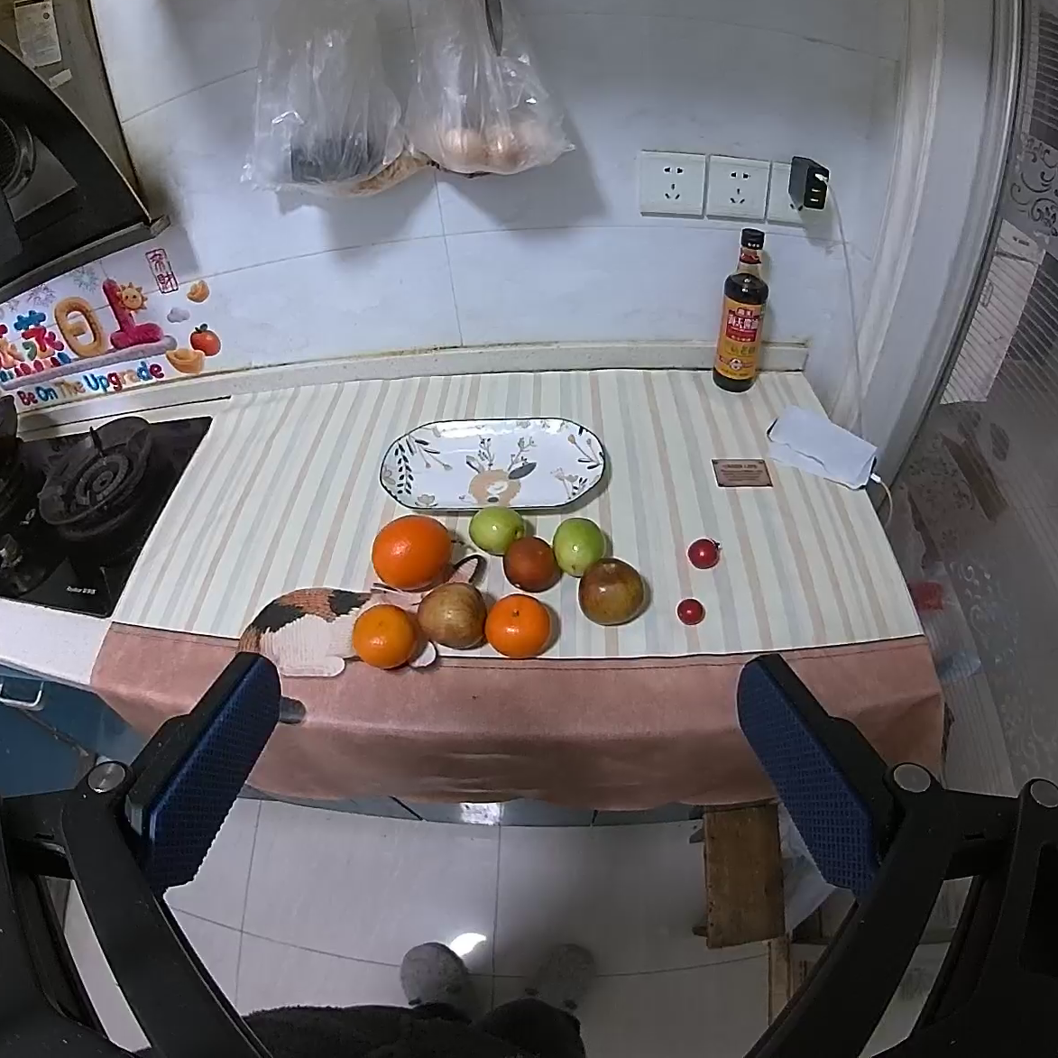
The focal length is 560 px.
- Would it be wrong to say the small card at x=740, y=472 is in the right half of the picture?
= no
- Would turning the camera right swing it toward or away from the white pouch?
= toward
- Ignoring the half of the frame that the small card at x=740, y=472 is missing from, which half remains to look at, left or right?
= right
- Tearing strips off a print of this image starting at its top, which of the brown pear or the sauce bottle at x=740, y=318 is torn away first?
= the sauce bottle
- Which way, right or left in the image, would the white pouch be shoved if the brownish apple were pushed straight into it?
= right
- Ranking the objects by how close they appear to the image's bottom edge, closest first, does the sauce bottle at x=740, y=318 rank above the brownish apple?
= no
